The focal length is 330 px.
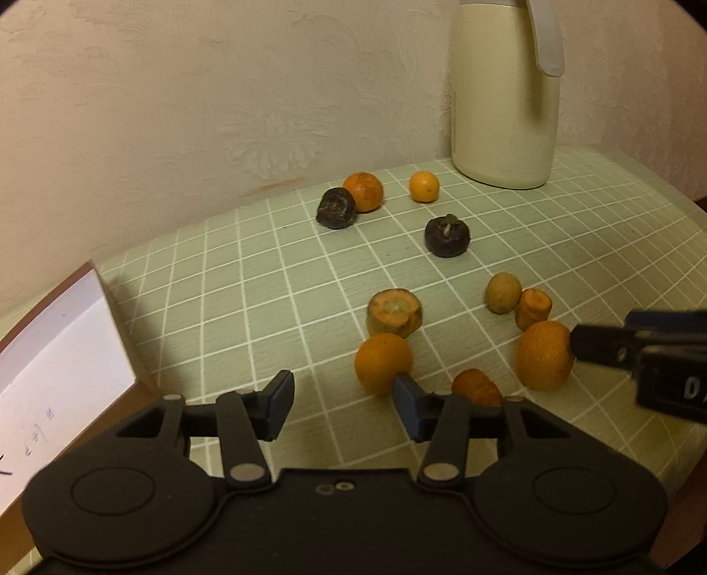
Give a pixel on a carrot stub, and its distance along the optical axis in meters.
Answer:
(394, 312), 0.198 meters

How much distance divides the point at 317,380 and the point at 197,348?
3.89 inches

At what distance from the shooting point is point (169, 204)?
359 millimetres

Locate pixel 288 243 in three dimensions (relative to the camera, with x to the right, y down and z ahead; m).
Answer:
(-0.055, -0.053, 0.305)

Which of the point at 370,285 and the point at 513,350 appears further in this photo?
the point at 370,285

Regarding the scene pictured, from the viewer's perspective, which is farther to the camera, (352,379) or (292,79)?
(292,79)

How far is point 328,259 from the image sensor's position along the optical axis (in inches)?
11.01

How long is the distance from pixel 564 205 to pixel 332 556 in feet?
1.30

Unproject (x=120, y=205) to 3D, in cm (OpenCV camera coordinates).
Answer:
(-28.7, -11.8, 33.4)

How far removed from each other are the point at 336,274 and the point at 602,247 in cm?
26.5

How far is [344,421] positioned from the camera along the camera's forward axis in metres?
0.18

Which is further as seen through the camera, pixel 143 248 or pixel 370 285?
pixel 143 248

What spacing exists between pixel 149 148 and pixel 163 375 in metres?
0.27

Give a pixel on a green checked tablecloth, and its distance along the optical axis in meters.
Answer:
(248, 283), 0.271 meters

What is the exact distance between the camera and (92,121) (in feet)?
0.83

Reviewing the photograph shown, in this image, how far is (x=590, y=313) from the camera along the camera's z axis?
201 millimetres

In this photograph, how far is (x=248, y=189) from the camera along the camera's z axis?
38.7cm

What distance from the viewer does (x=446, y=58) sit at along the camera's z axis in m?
0.34

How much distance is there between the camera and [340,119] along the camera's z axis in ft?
1.19

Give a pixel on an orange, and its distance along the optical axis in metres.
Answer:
[383,361], 0.169 metres

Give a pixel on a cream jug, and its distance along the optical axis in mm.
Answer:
[504, 111], 273 mm
